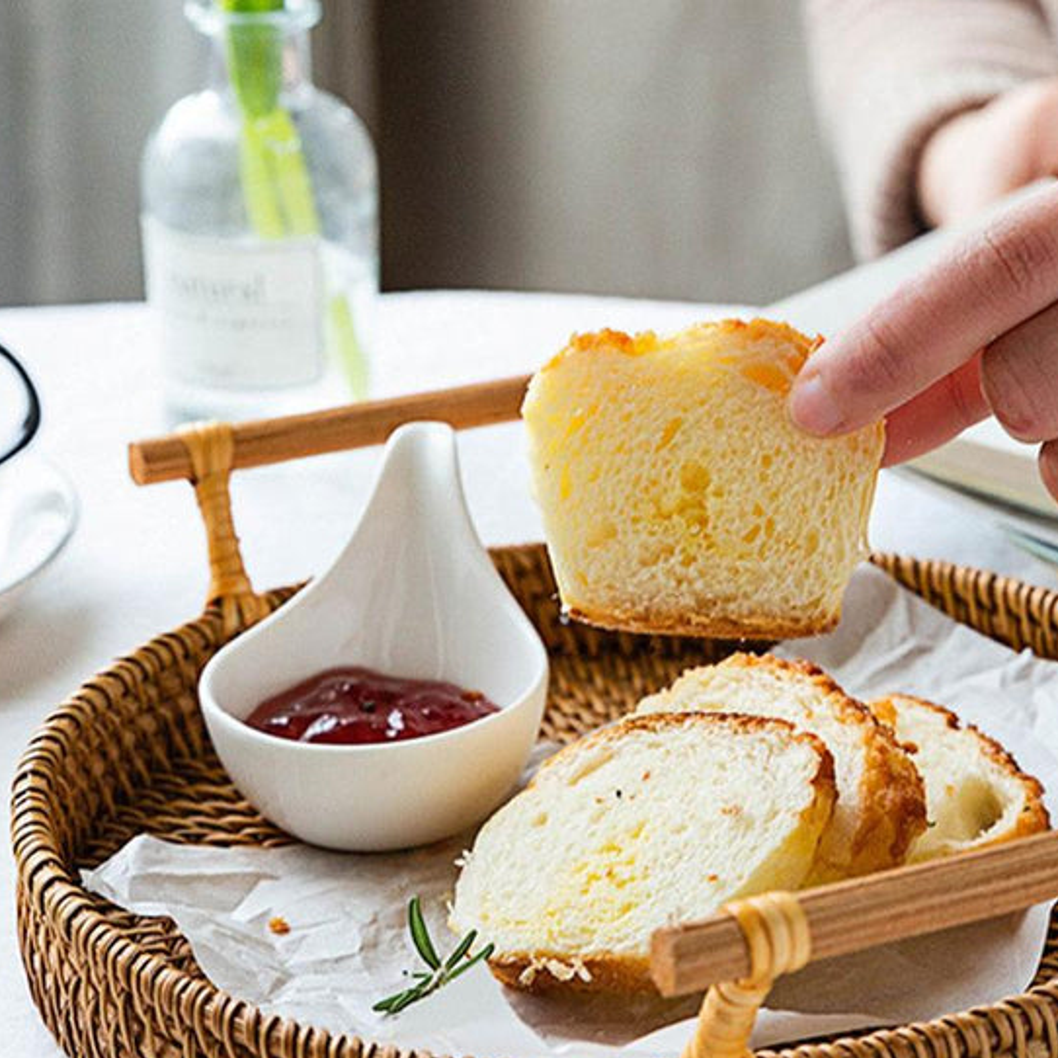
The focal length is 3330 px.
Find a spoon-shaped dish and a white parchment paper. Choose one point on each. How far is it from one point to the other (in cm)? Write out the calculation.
Spoon-shaped dish: pixel (387, 629), depth ≈ 68.7 cm
White parchment paper: pixel (828, 998), depth ≈ 58.0 cm
Gap across the image ≈ 10.8 cm
Depth gap = 68.7 - 58.0 = 10.7 cm
Total distance = √(gap across the image² + depth gap²) = √(10.8² + 10.7²) = 15.2 cm
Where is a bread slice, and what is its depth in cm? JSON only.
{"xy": [639, 844], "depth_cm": 59.5}
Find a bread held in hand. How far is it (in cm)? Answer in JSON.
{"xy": [693, 485], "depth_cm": 59.9}
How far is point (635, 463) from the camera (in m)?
0.598
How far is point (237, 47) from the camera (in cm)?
79.4
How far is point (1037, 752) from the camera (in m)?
0.670
